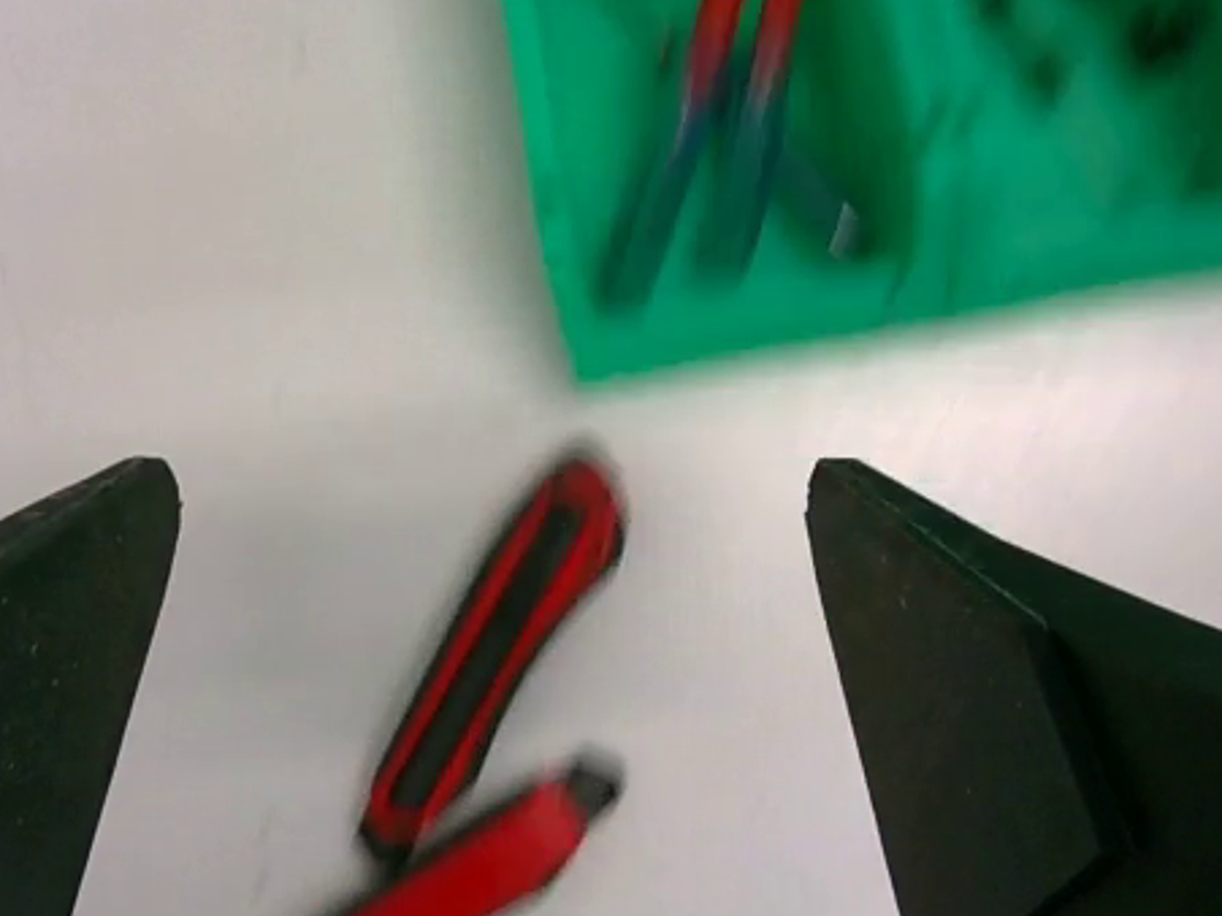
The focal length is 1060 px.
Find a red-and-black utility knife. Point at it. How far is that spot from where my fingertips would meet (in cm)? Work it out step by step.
Where the fingertips would meet: pixel (488, 480), depth: about 14.9 cm
Red-and-black utility knife: pixel (562, 540), depth: about 35.5 cm
Forward = object depth - fingertip depth = 35.5 - 14.9 = 20.6 cm
Right of the fingertips: about 1.6 cm
Down from the fingertips: about 4.3 cm
Straight-line distance = sqrt(forward^2 + right^2 + down^2) = sqrt(20.6^2 + 1.6^2 + 4.3^2) = 21.1 cm
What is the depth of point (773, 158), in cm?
34.9
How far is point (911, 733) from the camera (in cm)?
11.1
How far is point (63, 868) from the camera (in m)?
0.115
